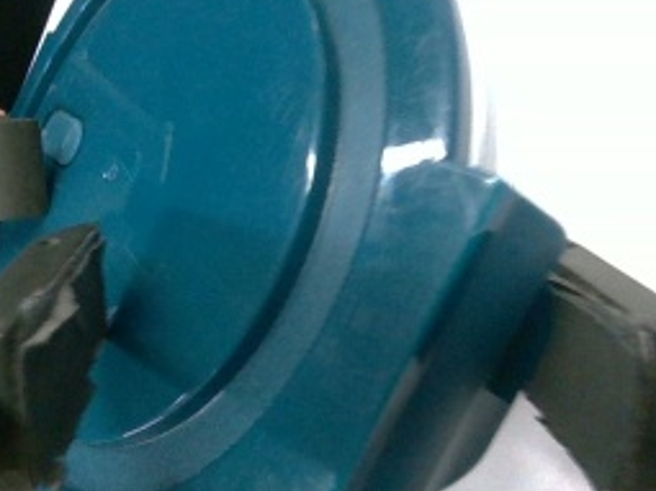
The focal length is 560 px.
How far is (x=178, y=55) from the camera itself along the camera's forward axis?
10.7 cm

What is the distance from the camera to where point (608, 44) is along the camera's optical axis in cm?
13.2

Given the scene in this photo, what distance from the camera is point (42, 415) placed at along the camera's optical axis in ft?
0.201

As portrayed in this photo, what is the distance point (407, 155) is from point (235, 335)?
0.104 feet

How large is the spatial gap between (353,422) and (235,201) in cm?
3.3

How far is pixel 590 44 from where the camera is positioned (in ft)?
0.440

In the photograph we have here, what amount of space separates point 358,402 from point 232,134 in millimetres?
43

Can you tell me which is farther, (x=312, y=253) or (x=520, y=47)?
(x=520, y=47)

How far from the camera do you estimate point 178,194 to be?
97 millimetres

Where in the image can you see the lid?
[222,114]

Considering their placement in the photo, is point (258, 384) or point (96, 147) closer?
point (258, 384)

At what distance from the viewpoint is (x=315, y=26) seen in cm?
7.7

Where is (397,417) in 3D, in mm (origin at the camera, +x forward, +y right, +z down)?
(68, 8, 20)

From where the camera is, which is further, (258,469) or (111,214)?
(111,214)

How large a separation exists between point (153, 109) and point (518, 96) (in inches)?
3.42

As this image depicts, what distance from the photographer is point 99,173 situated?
11.5cm

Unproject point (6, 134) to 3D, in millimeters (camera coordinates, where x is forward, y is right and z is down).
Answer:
(115, -72, -25)

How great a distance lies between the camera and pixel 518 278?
0.065 metres
